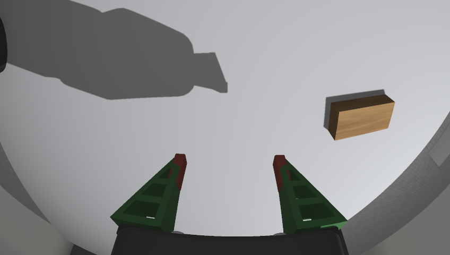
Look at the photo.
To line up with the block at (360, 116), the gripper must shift right.
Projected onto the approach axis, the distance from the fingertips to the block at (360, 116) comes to 2 inches.
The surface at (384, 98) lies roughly 7 inches from the fingertips.
